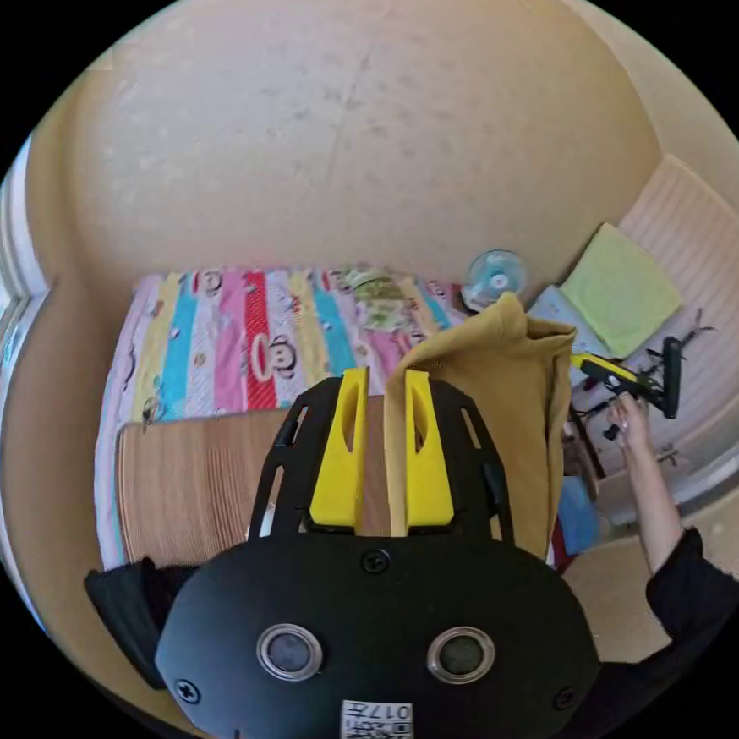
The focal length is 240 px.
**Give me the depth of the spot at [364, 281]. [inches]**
The depth is 46.2 in.

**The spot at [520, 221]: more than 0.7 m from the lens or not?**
Yes.

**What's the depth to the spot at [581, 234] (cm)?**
I'd say 127.4 cm.

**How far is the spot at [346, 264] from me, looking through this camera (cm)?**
The camera is 123.3 cm from the spot at [346, 264].

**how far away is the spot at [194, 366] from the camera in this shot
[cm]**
Approximately 71.9 cm.

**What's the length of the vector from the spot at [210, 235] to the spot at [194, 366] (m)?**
About 0.628 m apart.

